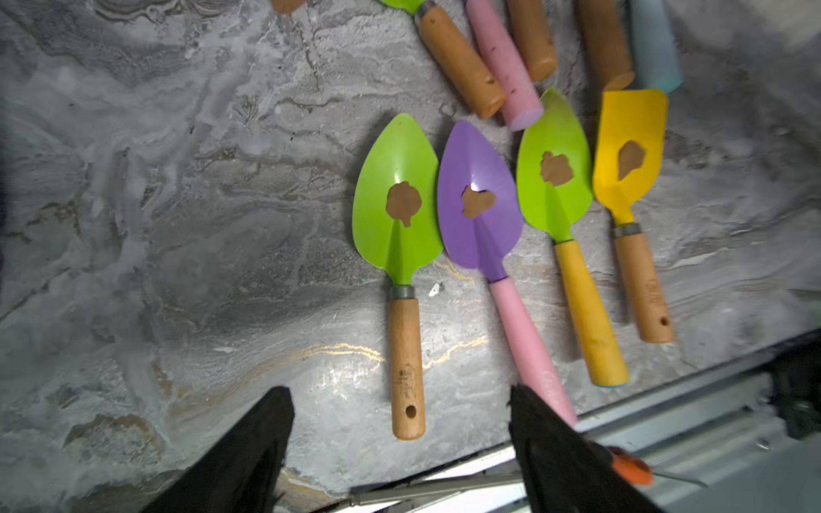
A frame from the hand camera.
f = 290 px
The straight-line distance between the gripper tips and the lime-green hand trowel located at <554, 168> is 22 cm.
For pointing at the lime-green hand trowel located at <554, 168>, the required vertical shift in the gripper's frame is up.
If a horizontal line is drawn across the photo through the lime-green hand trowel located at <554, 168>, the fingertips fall below it.
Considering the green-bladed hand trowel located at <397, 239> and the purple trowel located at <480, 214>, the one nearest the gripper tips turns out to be the green-bladed hand trowel.
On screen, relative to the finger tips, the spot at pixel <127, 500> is lower.
